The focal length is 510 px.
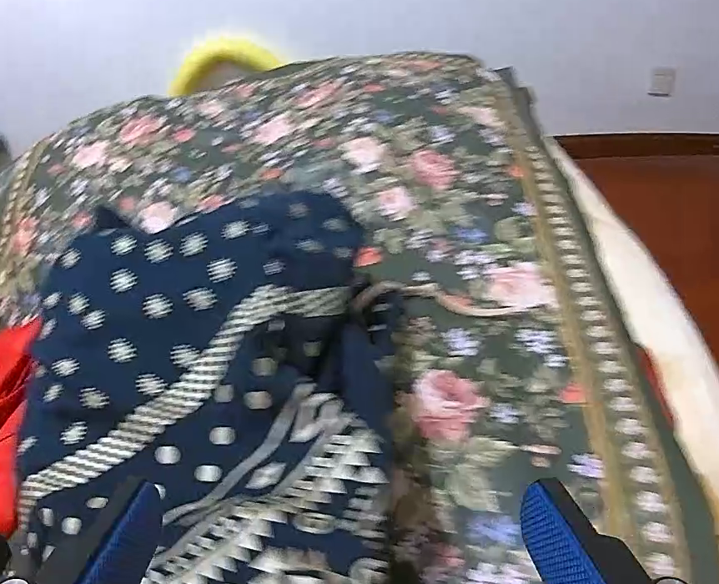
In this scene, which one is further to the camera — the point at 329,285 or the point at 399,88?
the point at 399,88

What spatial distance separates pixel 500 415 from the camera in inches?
12.05

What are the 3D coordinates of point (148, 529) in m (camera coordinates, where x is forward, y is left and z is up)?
(0.098, 0.047, -0.052)

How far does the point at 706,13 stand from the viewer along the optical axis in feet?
3.601

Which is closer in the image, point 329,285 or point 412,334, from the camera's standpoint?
point 329,285

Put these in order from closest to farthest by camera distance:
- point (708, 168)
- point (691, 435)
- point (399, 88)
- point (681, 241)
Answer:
point (691, 435), point (399, 88), point (681, 241), point (708, 168)

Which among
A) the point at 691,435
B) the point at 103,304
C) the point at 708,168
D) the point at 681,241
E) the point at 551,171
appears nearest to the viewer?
the point at 103,304

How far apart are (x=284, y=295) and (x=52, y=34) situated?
153.8 cm

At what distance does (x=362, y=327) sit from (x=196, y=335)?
9.8 cm

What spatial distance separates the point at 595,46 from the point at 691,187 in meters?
0.498

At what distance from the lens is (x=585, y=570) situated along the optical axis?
0.079 m

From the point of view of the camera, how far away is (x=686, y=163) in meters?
1.385

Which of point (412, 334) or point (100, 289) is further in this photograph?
point (412, 334)

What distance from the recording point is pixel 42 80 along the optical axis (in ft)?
4.319

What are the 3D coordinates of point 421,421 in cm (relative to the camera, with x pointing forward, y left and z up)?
(31.3, -3.9, -8.0)

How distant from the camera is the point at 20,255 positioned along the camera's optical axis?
558 millimetres

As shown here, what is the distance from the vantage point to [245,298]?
245 mm

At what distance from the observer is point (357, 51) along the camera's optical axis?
132.0 centimetres

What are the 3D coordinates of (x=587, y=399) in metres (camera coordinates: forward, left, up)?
(0.309, -0.151, -0.067)

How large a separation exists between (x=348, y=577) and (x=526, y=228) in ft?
1.185

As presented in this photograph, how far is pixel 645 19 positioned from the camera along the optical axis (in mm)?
1158

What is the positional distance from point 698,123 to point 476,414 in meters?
1.611

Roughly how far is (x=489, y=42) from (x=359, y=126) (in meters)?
0.976
